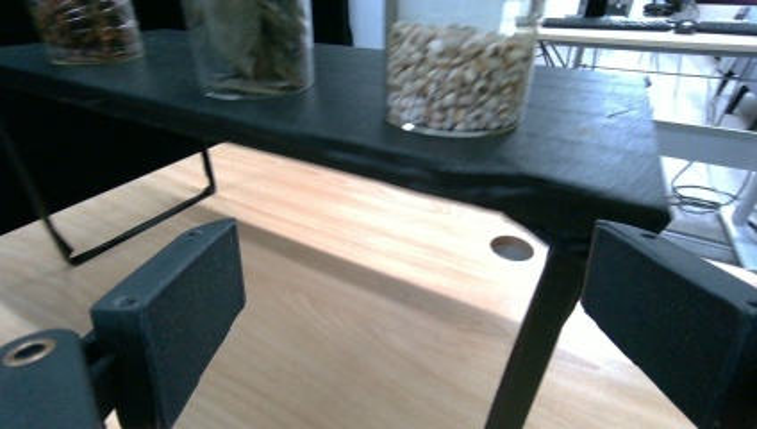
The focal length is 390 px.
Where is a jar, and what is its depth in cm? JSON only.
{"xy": [461, 42], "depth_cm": 14.7}
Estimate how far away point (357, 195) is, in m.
0.553
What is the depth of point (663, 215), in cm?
11.0
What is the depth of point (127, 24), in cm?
29.1
